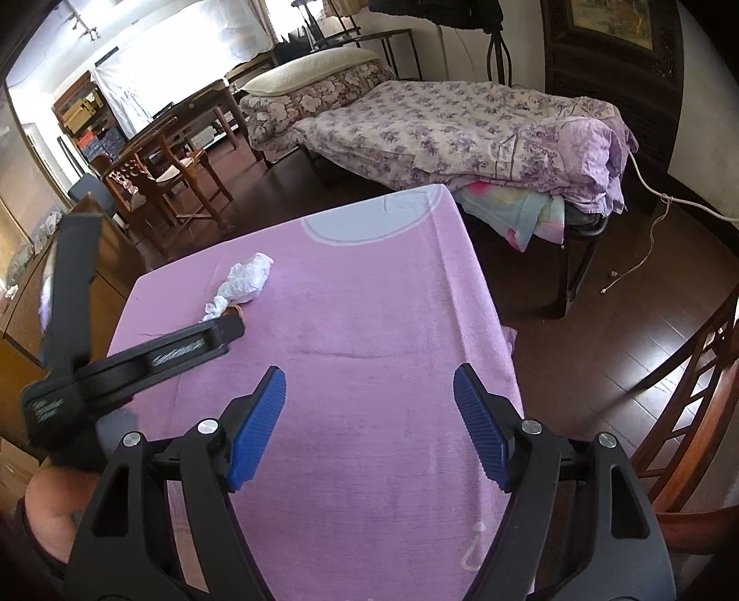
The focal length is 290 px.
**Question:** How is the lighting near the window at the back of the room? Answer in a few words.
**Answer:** Very bright and washed out.

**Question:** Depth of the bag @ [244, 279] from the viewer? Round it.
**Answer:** About 9 in

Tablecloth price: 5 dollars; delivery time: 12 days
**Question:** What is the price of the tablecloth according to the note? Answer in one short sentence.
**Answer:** The tablecloth costs 5 dollars.

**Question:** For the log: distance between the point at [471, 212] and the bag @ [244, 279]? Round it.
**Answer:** About 22 in

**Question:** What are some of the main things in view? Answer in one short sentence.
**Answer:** There is a table with a pink cloth, a bed with floral bedding, wooden chairs, a pillow and a black gripper with blue pads.

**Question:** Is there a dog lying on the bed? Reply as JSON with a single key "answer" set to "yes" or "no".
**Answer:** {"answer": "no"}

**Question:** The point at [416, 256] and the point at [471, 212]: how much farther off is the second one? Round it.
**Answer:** About 15 in

